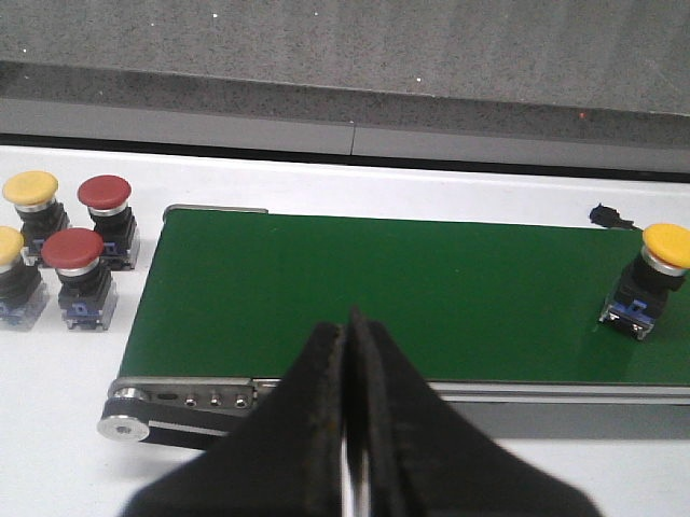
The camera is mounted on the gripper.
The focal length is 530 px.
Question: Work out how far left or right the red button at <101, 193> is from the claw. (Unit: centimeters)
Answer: left 18.3 cm

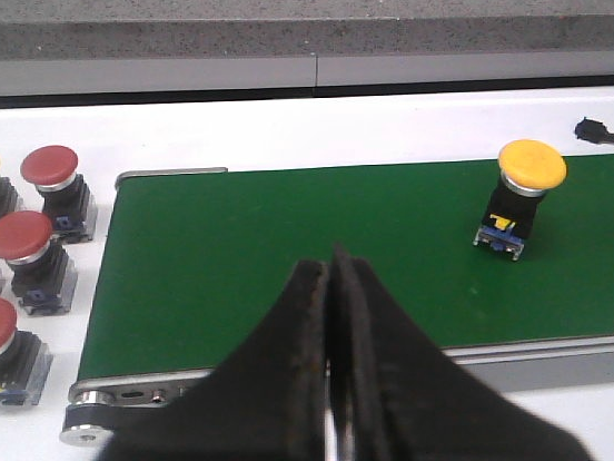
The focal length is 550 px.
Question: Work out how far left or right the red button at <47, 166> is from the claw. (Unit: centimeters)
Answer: left 19.6 cm

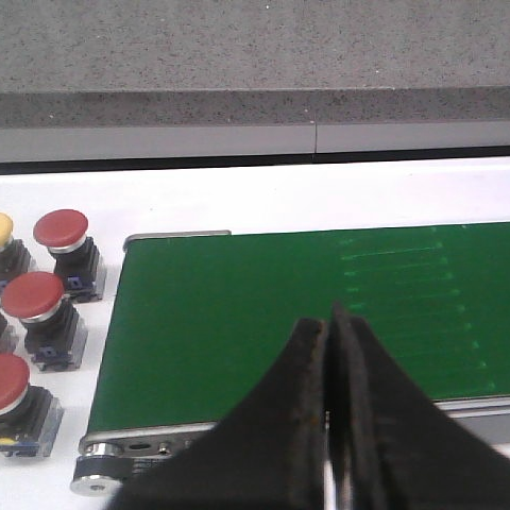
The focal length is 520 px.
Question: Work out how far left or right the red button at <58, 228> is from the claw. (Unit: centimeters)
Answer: left 19.7 cm

